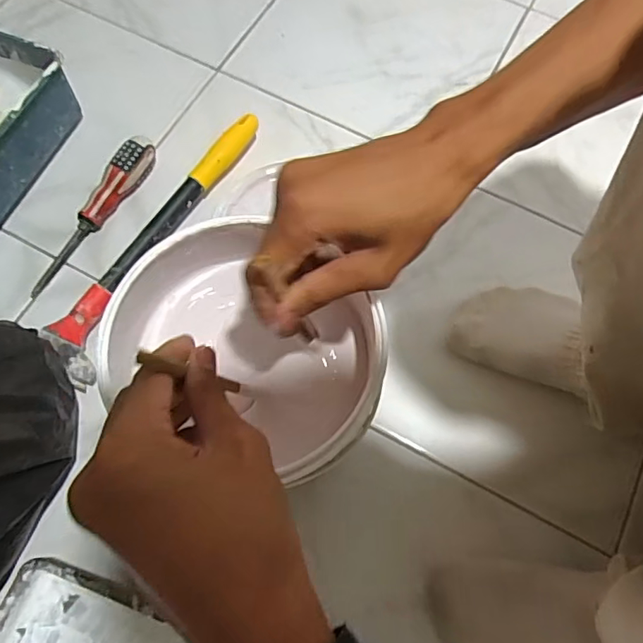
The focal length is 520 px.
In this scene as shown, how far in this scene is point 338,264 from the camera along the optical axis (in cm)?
28.1

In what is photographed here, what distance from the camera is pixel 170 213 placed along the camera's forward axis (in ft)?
1.773

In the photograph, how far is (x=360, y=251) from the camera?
0.899ft

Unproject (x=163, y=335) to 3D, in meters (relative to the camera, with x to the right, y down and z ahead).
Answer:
(-0.119, 0.011, 0.391)

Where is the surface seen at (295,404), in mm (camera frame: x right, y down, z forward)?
(-19, 59, 369)

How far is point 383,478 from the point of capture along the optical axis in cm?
48.2

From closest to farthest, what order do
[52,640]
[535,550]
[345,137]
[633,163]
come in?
[633,163], [52,640], [535,550], [345,137]

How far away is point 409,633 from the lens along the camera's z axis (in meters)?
0.428

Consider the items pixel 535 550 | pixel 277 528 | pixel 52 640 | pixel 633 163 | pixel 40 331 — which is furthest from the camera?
pixel 40 331

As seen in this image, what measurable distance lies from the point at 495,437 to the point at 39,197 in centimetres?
54.9

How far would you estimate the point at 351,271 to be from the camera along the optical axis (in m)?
0.276

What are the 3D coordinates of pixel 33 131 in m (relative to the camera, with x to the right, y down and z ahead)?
(-0.303, -0.200, 0.545)

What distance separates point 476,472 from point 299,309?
0.297 metres

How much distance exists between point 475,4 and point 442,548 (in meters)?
0.689

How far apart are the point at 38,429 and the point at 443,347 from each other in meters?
0.374

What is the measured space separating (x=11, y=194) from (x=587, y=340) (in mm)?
575

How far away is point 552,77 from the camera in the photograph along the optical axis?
0.870ft

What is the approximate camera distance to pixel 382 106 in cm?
64.6

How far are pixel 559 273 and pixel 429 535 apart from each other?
0.314 m

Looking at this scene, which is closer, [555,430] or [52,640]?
[52,640]

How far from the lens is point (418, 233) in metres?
0.267

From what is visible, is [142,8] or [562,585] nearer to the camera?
[562,585]

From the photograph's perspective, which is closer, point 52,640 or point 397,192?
point 397,192
